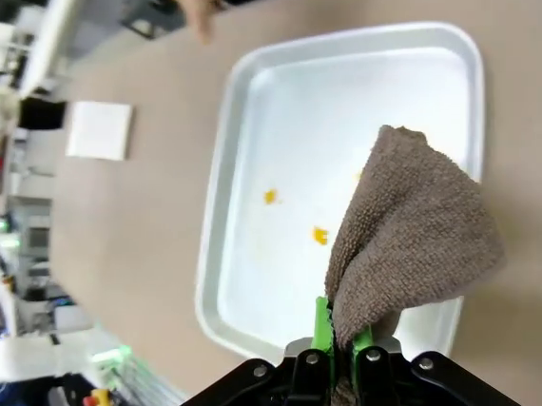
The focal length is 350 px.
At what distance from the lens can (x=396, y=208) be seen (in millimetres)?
120

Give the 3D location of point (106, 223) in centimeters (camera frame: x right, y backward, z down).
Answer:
(-33.0, -64.1, 3.9)

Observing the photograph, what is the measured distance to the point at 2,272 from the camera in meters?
1.949

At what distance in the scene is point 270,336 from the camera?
374mm

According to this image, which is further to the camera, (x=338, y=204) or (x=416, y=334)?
(x=338, y=204)

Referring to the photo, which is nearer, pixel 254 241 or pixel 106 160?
pixel 254 241

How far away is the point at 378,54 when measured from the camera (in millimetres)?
321

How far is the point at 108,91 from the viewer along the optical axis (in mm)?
699

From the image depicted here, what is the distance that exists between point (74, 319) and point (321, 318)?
8.220 ft

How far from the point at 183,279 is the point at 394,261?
40.7cm

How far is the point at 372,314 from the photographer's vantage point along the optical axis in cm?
11.1

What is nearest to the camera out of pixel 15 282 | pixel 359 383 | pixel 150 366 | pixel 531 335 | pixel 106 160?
pixel 359 383

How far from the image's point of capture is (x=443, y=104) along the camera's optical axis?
279 millimetres

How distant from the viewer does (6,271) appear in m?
1.882

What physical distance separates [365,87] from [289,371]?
0.981ft

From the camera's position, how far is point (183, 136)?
0.505 meters

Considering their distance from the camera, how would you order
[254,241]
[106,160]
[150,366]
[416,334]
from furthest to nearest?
[106,160] → [150,366] → [254,241] → [416,334]

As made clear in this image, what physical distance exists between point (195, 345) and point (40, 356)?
0.535m

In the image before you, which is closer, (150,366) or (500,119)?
(500,119)

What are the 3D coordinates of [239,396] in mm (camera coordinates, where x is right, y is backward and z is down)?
(-9, -86, 54)

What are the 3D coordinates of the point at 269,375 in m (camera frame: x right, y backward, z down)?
(0.000, -0.093, 0.050)

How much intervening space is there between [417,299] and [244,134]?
349 millimetres
